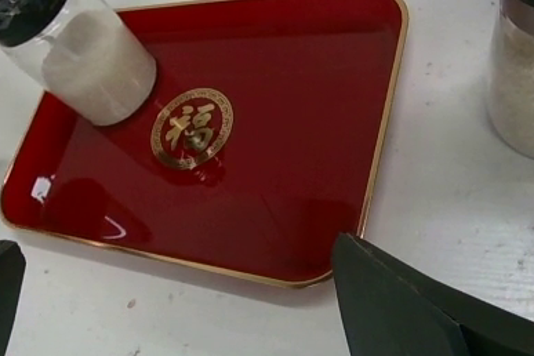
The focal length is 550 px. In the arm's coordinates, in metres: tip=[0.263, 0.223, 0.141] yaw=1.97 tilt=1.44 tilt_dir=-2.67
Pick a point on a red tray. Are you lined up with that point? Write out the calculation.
Red tray: pixel (289, 76)
Spot straight below the gripper: (316, 346)
Gap right in the image ≈ 0.007 m (measured in the arm's xy plane; from this camera angle, the point appears left of the landing spot)
Gap up in the image ≈ 0.149 m
Image right, in the arm's axes = (cos(yaw), sin(yaw)) = (cos(1.97), sin(1.97)) = (-0.389, 0.921)
Image up, in the arm's axes = (-sin(yaw), cos(yaw)) = (-0.921, -0.389)
Move = gap right × image right + gap up × image up = 0.007 × (-0.389, 0.921) + 0.149 × (-0.921, -0.389) = (-0.140, -0.052) m
Target = tip + move = (0.263, 0.223) + (-0.140, -0.052) = (0.123, 0.171) m
Length of the move = √((-0.140)² + (-0.052)²) = 0.149 m
Lined up (within 0.02 m)? 0.149 ≥ 0.02, so no
